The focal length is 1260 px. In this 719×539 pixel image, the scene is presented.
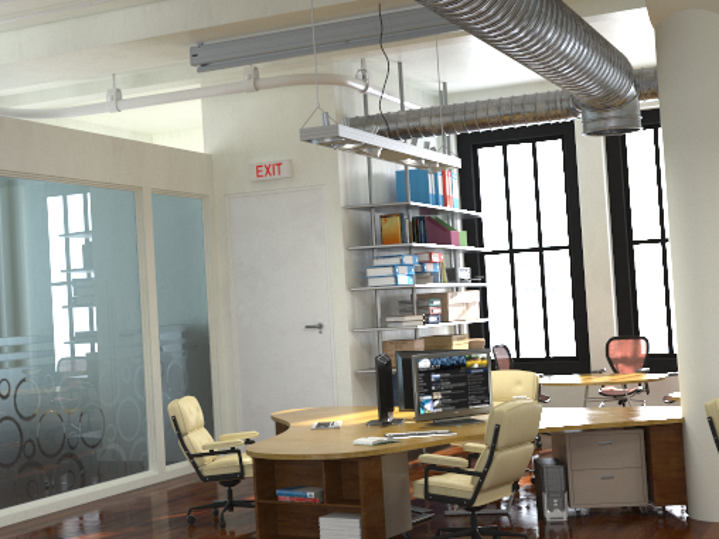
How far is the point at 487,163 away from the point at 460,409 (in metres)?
13.2

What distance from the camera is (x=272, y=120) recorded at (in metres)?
14.0

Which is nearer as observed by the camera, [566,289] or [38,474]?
[38,474]

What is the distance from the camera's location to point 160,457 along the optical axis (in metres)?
12.7

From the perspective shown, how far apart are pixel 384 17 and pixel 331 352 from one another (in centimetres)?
438

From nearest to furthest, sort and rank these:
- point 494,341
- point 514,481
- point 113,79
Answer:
point 514,481 < point 113,79 < point 494,341

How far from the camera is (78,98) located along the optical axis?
14370mm

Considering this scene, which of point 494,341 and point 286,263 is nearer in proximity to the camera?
point 286,263

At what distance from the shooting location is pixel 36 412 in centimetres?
1089

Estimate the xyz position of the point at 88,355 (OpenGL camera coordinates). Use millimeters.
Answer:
(-2581, -826, -11738)

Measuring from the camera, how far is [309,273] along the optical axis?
13.8 meters

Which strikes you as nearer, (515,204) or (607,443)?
(607,443)

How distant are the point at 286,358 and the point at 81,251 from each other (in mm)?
3082

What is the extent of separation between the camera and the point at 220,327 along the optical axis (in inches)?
558

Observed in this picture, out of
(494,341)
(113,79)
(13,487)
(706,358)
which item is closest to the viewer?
(706,358)

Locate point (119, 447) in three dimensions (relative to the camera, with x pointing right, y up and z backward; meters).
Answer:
(-2.36, -1.76, -12.16)

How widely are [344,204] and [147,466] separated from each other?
355 cm

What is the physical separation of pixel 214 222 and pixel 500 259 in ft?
30.7

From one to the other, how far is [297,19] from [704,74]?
10.7 feet

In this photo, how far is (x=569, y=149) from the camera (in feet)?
55.0

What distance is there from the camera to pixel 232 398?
14141 mm

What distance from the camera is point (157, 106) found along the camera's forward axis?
16257 mm

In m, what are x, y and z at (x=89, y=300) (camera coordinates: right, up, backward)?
(-2.59, -0.30, -11.83)
